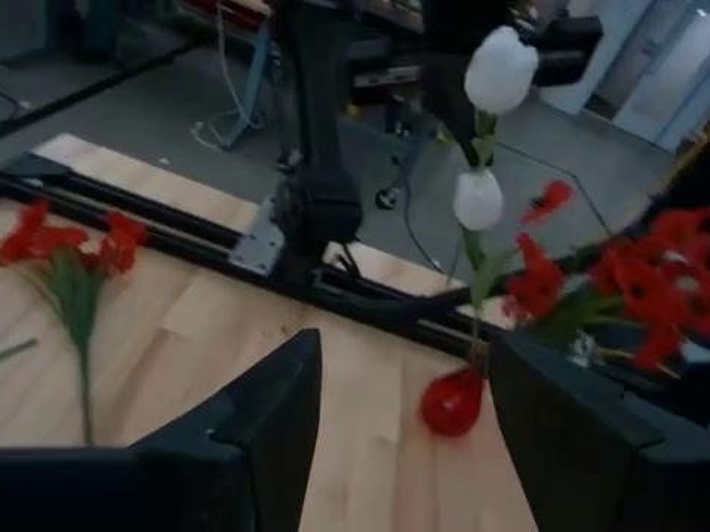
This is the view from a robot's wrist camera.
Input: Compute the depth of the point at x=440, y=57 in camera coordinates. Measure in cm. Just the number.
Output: 33.4
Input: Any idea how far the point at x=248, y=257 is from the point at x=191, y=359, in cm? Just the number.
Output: 16.8
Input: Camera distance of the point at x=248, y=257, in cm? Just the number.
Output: 62.3
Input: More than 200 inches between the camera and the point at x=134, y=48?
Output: no
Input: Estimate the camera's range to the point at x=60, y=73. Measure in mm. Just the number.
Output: 2694
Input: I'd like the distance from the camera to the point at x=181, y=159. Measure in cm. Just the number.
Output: 243.6
